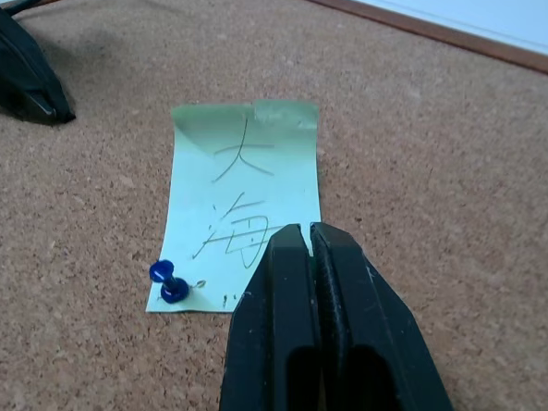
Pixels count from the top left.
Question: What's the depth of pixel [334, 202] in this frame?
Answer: 13 centimeters

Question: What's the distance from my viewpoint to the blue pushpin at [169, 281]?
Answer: 10 centimeters

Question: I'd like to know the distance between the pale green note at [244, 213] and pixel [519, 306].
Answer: 8 centimeters

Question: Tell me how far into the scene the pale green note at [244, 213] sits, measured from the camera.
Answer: 12 centimeters

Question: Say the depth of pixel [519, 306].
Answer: 10 centimeters

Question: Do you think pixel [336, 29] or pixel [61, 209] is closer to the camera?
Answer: Pixel [61, 209]

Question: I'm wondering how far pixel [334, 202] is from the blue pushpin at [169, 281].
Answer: 6 centimeters

